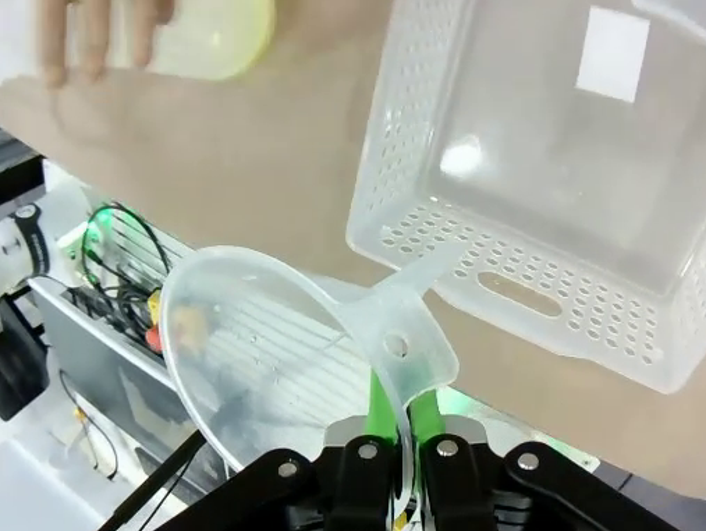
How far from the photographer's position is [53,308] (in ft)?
3.27

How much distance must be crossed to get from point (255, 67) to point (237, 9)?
0.165 ft

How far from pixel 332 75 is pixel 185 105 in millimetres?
158

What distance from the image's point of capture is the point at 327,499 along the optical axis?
0.319ft

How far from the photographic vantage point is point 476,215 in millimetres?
335

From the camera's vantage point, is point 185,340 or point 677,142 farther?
point 677,142

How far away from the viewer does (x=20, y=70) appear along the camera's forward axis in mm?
475

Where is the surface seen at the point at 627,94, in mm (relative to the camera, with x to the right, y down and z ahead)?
(157, -99, 250)

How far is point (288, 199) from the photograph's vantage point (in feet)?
1.34

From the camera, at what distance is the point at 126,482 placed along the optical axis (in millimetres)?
1083

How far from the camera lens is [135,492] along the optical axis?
1.884ft

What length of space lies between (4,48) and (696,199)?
0.78 metres

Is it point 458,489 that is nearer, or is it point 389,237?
point 458,489

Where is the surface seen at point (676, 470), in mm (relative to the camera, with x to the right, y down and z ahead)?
(265, 172, 334)

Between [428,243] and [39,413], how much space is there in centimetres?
267.1

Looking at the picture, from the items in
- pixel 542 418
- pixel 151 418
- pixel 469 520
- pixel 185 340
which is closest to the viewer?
pixel 469 520

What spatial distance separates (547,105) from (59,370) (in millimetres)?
1318

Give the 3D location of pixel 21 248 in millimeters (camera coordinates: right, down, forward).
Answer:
(-544, -25, 706)

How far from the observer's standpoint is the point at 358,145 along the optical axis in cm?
35.6

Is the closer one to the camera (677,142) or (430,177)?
(677,142)

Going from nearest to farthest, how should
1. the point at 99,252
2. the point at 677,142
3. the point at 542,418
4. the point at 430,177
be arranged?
the point at 677,142 → the point at 430,177 → the point at 542,418 → the point at 99,252

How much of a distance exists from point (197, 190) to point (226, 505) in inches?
16.18

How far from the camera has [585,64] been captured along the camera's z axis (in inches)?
10.06
